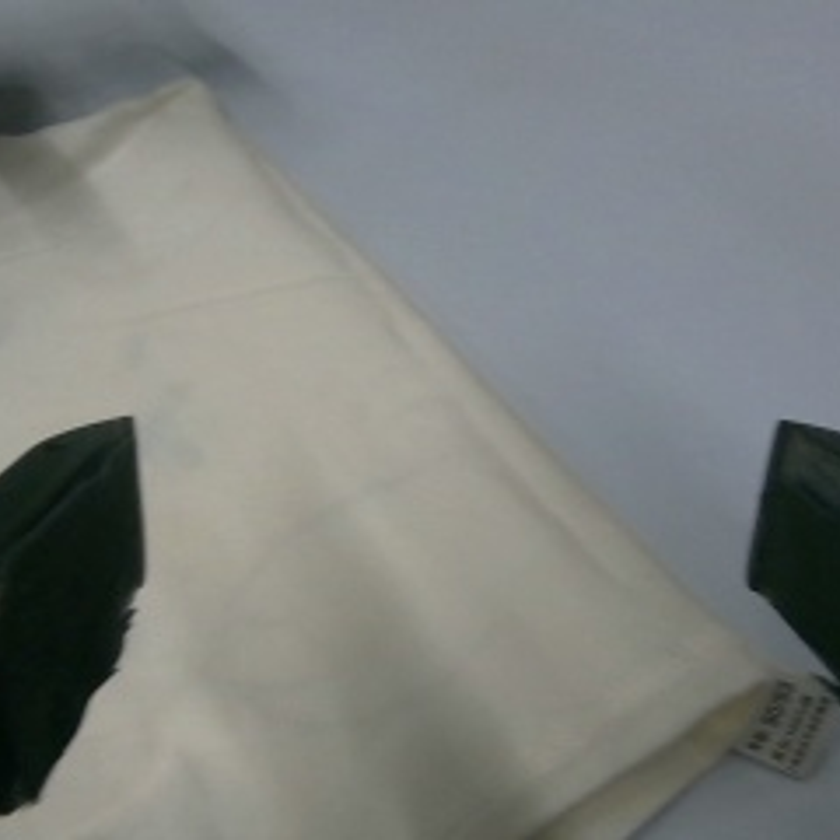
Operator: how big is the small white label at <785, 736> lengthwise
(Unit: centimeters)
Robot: 1.8 cm
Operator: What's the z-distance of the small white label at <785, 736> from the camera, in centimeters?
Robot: 13.6 cm
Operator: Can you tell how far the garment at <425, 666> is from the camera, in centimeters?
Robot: 15.2 cm
